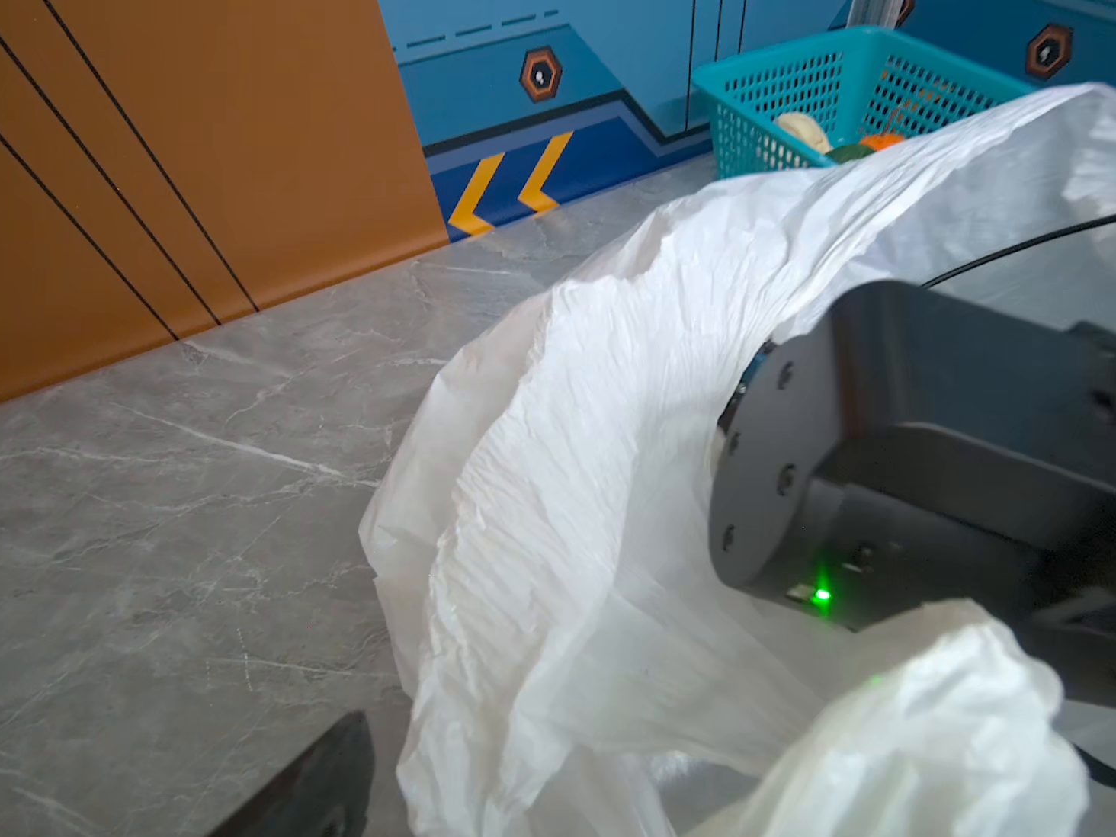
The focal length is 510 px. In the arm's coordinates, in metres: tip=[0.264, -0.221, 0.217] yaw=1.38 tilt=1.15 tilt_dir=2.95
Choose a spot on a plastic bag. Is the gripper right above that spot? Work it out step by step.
Plastic bag: pixel (562, 421)
Where the gripper would land: (623, 833)
Error right in the image ~ -0.020 m
Error up in the image ~ 0.086 m
Image right, in the arm's axes = (cos(yaw), sin(yaw)) = (cos(1.38), sin(1.38)) = (0.190, 0.982)
Image up, in the arm's axes = (-sin(yaw), cos(yaw)) = (-0.982, 0.190)
Move = error right * image right + error up * image up = -0.020 * (0.190, 0.982) + 0.086 * (-0.982, 0.190) = (-0.088, -0.003) m
Goal = tip + move = (0.264, -0.221) + (-0.088, -0.003) = (0.176, -0.224) m
Distance to move = sqrt((-0.088)**2 + (-0.003)**2) = 0.088 m
Lined up (within 0.02 m)? 0.088 >= 0.02, so no
